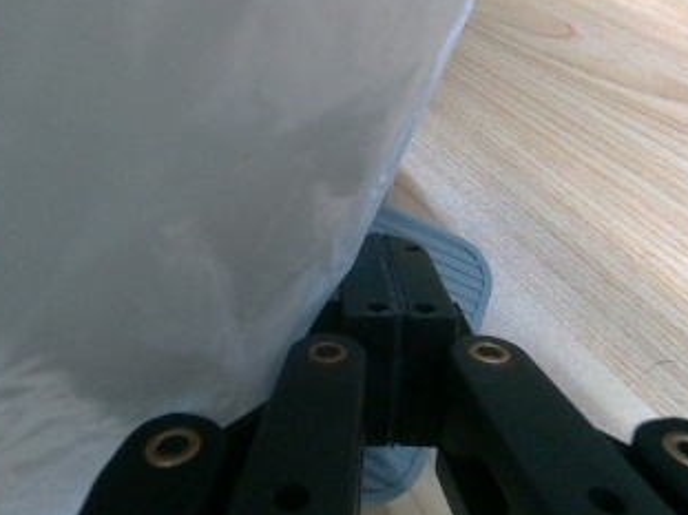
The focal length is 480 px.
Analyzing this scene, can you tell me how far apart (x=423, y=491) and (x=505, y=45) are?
156 millimetres

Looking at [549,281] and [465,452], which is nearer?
[465,452]

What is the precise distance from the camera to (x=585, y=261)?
0.13 m

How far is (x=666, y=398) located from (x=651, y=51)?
127 mm

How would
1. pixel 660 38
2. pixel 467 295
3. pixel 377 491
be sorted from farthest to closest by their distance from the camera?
pixel 660 38, pixel 467 295, pixel 377 491

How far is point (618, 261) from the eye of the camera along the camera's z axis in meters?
0.13

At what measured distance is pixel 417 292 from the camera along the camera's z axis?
0.08 metres

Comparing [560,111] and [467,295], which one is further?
[560,111]

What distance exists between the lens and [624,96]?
16.1cm

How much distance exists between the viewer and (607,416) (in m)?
0.11

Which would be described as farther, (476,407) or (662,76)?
(662,76)

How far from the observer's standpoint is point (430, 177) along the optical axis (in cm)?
14.9

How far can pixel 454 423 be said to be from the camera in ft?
0.23

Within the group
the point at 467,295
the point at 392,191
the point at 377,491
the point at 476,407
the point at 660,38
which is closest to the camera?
the point at 476,407

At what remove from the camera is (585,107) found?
0.523 feet

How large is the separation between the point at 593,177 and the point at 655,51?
6.6 cm

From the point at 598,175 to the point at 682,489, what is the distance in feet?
0.37

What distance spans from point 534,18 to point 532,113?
0.175 ft

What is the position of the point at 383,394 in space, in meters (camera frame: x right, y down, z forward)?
(0.006, 0.022, 0.079)

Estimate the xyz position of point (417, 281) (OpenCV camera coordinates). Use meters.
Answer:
(0.013, 0.004, 0.088)

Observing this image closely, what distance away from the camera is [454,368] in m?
0.07

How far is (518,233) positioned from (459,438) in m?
0.08

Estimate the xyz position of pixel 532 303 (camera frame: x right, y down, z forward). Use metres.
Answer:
(0.048, 0.012, 0.124)
